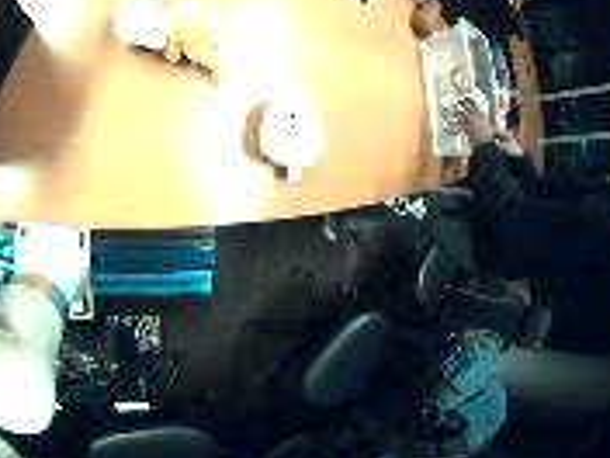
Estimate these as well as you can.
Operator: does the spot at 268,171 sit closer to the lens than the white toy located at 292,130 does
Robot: no
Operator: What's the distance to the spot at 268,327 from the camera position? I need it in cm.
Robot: Depth: 157 centimetres.
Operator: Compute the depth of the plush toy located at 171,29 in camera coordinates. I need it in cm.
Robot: Maybe 26 centimetres.
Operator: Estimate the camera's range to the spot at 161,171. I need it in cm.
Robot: The depth is 38 centimetres.
